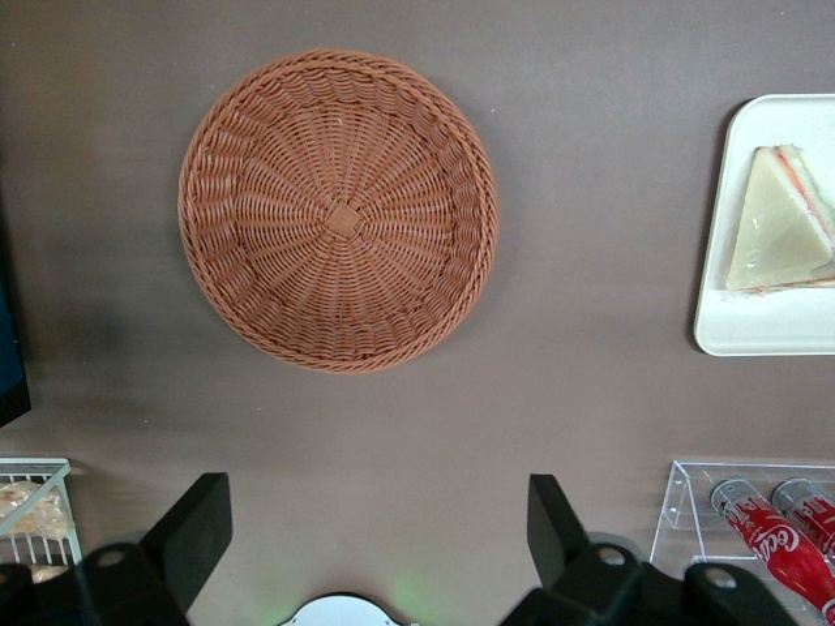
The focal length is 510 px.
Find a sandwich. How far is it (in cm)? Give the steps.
Pixel: (783, 219)
Opposite edges: (780, 146), (780, 288)
Size in the image = 288 - 146 = 142 px
Physical size ≈ 13.9 cm
Depth = focal length · physical size / size in the image = 510 · 13.9 / 142 = 49.9 cm
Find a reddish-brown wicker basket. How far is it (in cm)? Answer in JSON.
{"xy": [343, 209], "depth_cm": 49.6}
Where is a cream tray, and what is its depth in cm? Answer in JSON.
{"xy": [765, 338], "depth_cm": 55.6}
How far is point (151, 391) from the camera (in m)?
0.576
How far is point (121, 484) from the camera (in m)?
0.615
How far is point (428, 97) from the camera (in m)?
0.432
